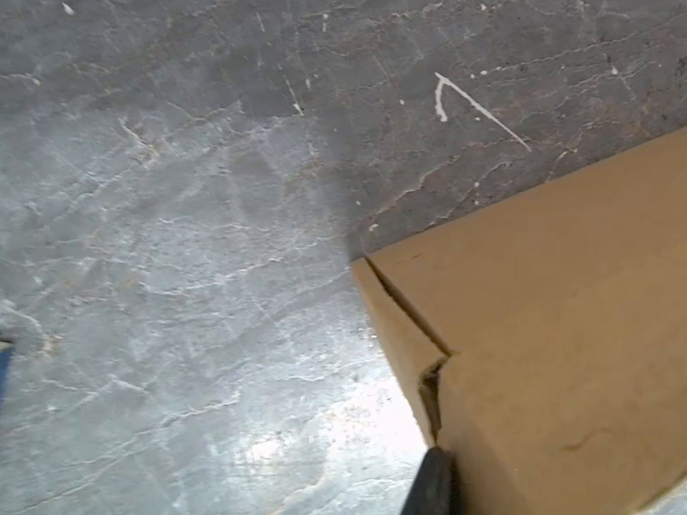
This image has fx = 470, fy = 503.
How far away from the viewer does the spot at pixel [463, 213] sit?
Roughly 0.260m.

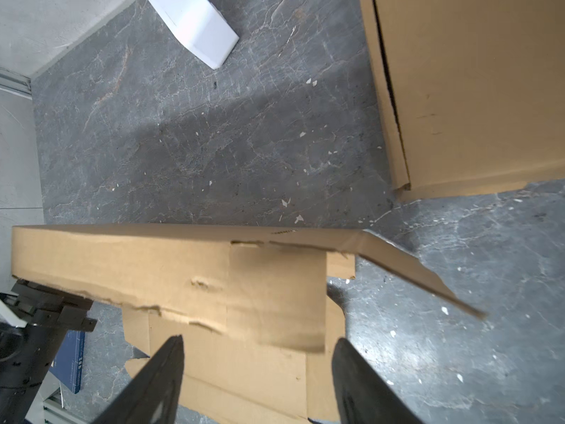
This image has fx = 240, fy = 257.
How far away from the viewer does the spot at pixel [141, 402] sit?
Roughly 0.059m.

